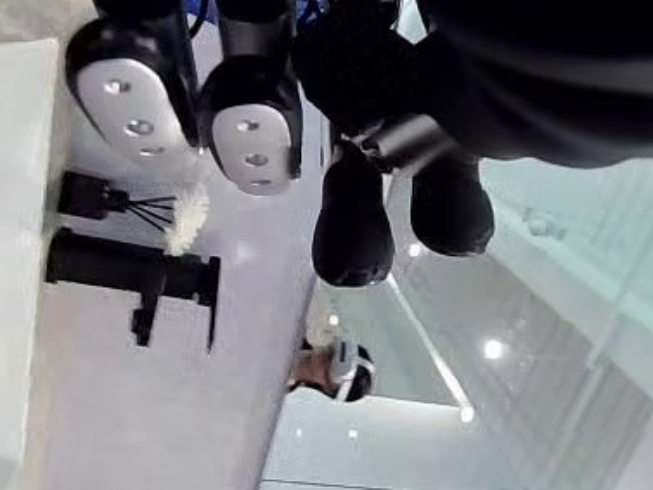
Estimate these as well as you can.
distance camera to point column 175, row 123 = 10.5 centimeters.
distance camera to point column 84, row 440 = 79.5 centimeters.
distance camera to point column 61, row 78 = 44.6 centimeters.
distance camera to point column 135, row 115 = 10.3 centimeters.
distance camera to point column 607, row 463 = 102.9 centimeters.
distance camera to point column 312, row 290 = 80.1 centimeters.
